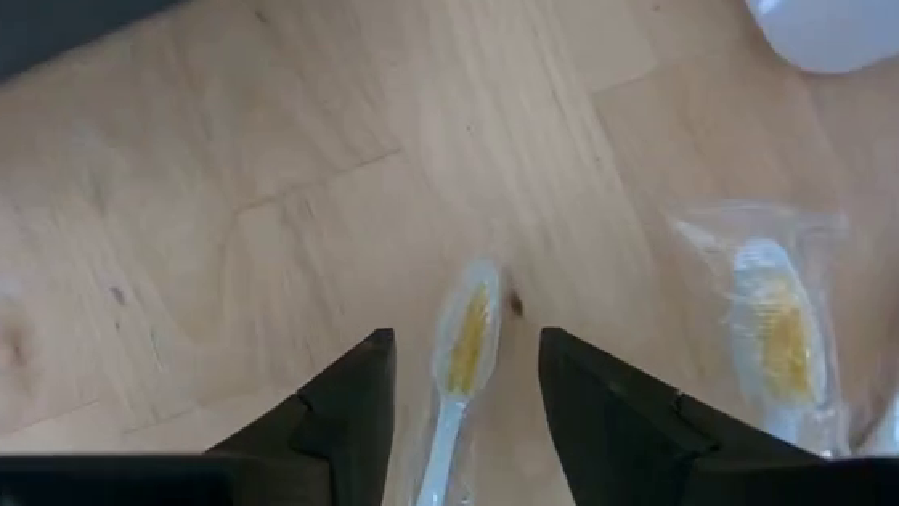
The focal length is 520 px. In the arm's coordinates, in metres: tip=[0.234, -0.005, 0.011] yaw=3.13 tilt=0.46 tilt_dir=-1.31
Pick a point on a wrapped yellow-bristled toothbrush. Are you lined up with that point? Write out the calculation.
Wrapped yellow-bristled toothbrush: at (445, 426)
Where the gripper would land: (467, 342)
Offset right in the image ≈ -0.005 m
Offset up in the image ≈ -0.019 m
Image right, in the arm's axes = (cos(yaw), sin(yaw)) = (cos(3.13), sin(3.13)) = (-1.000, 0.012)
Image up, in the arm's axes = (-sin(yaw), cos(yaw)) = (-0.012, -1.000)
Move = offset right × image right + offset up × image up = -0.005 × (-1.000, 0.012) + (-0.019) × (-0.012, -1.000) = (0.005, 0.019) m
Target = tip + move = (0.234, -0.005) + (0.005, 0.019) = (0.239, 0.014) m
Distance to move = √(0.005² + 0.019²) = 0.01965 m
Lined up (within 0.02 m)? 0.01965 < 0.02, so yes
